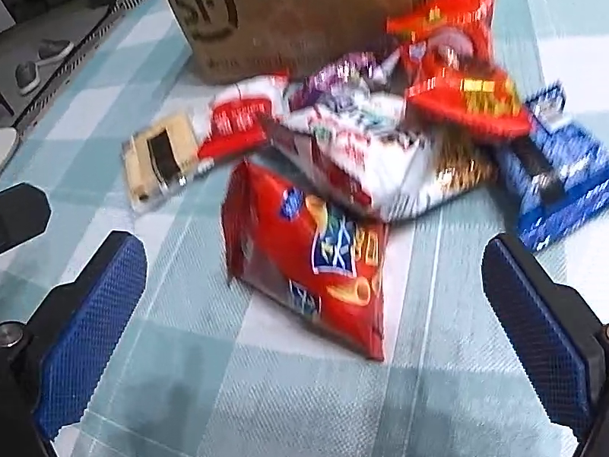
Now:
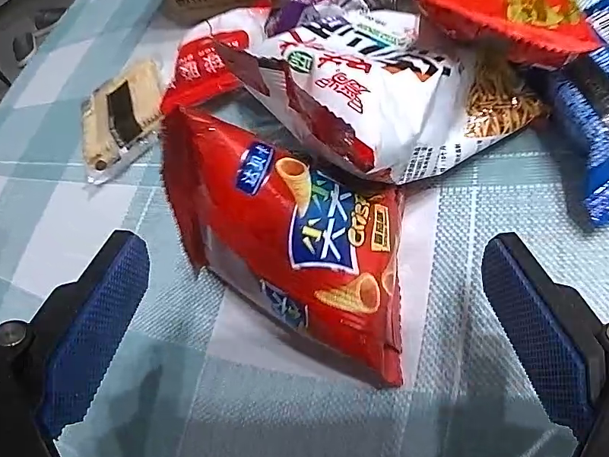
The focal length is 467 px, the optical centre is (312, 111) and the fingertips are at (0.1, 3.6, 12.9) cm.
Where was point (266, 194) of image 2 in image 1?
[297, 221]
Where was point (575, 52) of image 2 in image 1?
[513, 134]
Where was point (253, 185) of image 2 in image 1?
[290, 215]
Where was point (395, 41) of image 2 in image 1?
[388, 120]
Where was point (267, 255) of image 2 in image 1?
[296, 262]
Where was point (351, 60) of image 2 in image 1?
[357, 134]
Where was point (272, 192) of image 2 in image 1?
[301, 219]
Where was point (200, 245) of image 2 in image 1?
[238, 259]
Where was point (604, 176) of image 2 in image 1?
[531, 221]
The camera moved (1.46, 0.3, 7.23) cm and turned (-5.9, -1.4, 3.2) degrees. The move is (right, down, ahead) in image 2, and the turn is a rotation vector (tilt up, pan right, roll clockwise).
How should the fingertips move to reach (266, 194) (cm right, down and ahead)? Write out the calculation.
In image 1: (297, 221)
Lens distortion: small
Without the rotation = (297, 221) rotated by (5.9, 1.4, -3.2) degrees = (313, 172)
Shift in x = 313 - 266 = 47 px
Pixels from centre = 313 - 312 = 1 px
Depth = (focal length * move right - pixels from centre * move ahead) / shift = (467 * 1.46 - 1 * 7.23) / 47 = (681.82 - 7.23) / 47 = 674.59 / 47 = 14.4 cm
Right of the camera = (x - centre x) * depth / focal length = (266 - 312) * 14.4 / 467 = -1.4 cm
Down from the camera = (y - centre y) * depth / focal length = (194 - 111) * 14.4 / 467 = 2.6 cm
Offset = (right, down, depth) - fingertips = (-1.4, 2.6, 14.4) - (0.1, 3.6, 12.9) = (-1.5, -1.0, 1.5) cm
If I closed now, would that point be between the fingertips? no
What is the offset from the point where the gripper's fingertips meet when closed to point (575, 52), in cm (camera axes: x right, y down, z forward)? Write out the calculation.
In image 1: (513, 134)
Lens distortion: too large to triangulate
Estimated depth ≈ 14.0 cm
Right of the camera ≈ 9.0 cm
Down from the camera ≈ -2.0 cm
Offset = (right, down, depth) - fingertips = (9.0, -2.0, 14.0) - (0.1, 3.6, 12.9) = (8.9, -5.6, 1.1) cm
If I closed now, would that point be between the fingertips? no
